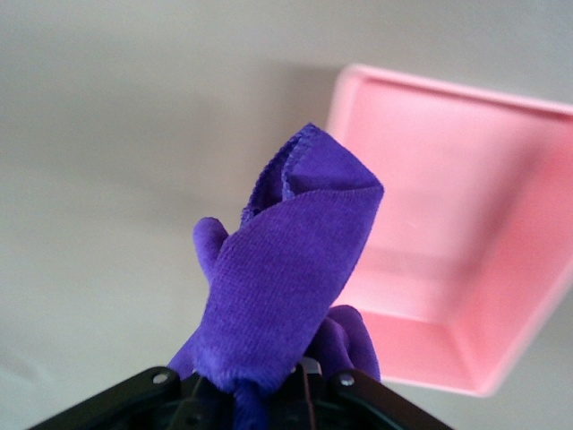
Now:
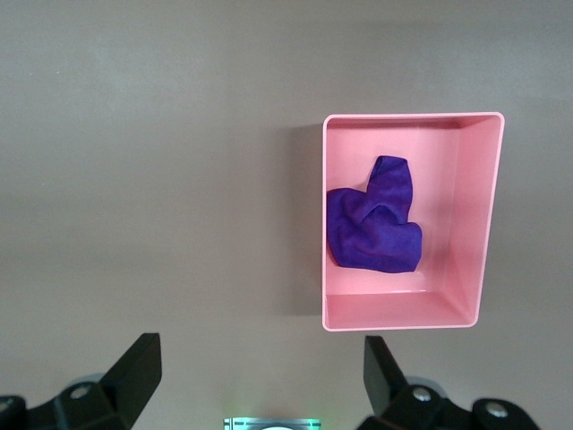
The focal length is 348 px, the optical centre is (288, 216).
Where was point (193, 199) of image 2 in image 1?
[137, 146]
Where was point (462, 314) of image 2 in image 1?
[468, 371]
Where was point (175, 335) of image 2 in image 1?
[109, 304]
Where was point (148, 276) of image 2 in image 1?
[74, 233]
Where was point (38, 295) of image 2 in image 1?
out of view
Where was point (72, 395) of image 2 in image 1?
on the gripper
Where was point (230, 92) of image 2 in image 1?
out of view
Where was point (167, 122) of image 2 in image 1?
[100, 17]
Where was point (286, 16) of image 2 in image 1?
out of view
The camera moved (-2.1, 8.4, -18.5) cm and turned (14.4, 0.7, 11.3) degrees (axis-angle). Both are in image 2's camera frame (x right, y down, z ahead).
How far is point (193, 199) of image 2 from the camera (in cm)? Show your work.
Same point in image 1: (137, 146)
Lens distortion: small
With the camera's turn undone = (137, 146) rotated by (-14.4, -0.7, -11.3) degrees = (131, 265)
Parallax in y = 265 − 199 = 66 px
Pixels from centre = 265 − 216 = 49 px
Depth = (focal length × move down − pixels from centre × move ahead) / parallax = (348 × 8.4 − 49 × (-18.5)) / 66 = (2923.2 − (-906.5)) / 66 = 3829.7 / 66 = 58.0 cm
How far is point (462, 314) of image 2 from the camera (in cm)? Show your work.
Same point in image 1: (468, 371)
Lens distortion: small
With the camera's turn undone = (468, 371) rotated by (-14.4, -0.7, -11.3) degrees = (529, 443)
Parallax in y = 443 − 314 = 129 px
Pixels from centre = 443 − 216 = 227 px
Depth = (focal length × move down − pixels from centre × move ahead) / parallax = (348 × 8.4 − 227 × (-18.5)) / 129 = (2923.2 − (-4199.5)) / 129 = 7122.7 / 129 = 55.2 cm
